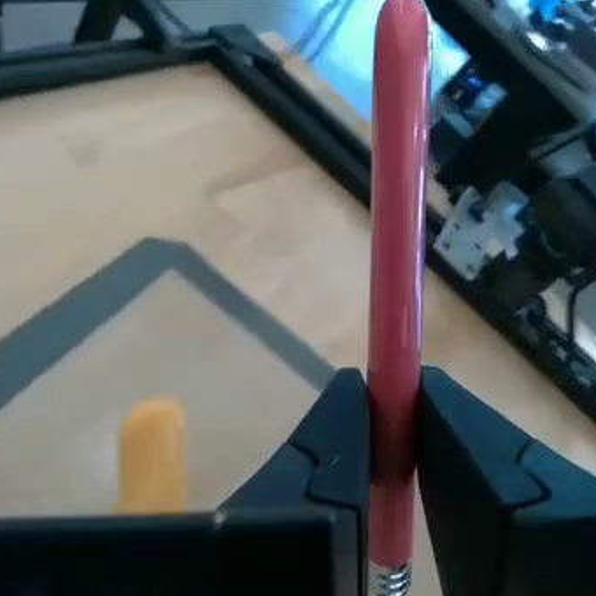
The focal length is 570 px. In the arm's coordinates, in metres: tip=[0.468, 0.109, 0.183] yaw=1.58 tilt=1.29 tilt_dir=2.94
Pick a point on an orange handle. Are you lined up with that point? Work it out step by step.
Orange handle: at (155, 454)
Spot straight below the gripper: below the picture
Offset right in the picture ~ -0.021 m
Offset up in the picture ~ 0.013 m
Picture right, in the arm's axes = (cos(yaw), sin(yaw)) = (cos(1.58), sin(1.58)) = (-0.009, 1.000)
Picture up, in the arm's axes = (-sin(yaw), cos(yaw)) = (-1.000, -0.009)
Move = offset right * picture right + offset up * picture up = -0.021 * (-0.009, 1.000) + 0.013 * (-1.000, -0.009) = (-0.013, -0.021) m
Goal = tip + move = (0.468, 0.109) + (-0.013, -0.021) = (0.455, 0.088) m
Distance to move = sqrt((-0.013)**2 + (-0.021)**2) = 0.025 m
Lined up (within 0.02 m)? 0.025 >= 0.02, so no
